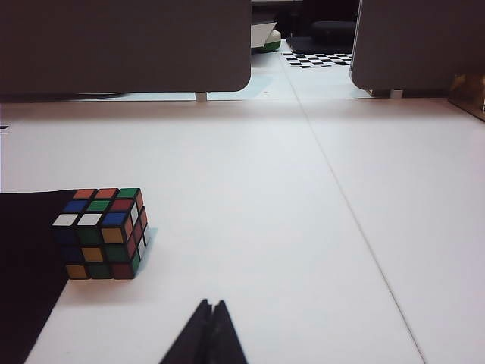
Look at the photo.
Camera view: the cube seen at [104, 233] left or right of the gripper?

Left.

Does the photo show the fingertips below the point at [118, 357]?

No.

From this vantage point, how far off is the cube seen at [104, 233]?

About 273 mm.

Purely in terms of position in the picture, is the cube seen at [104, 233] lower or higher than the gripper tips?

Higher.

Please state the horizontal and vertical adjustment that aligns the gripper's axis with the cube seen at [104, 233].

106 mm to the left / 97 mm down.

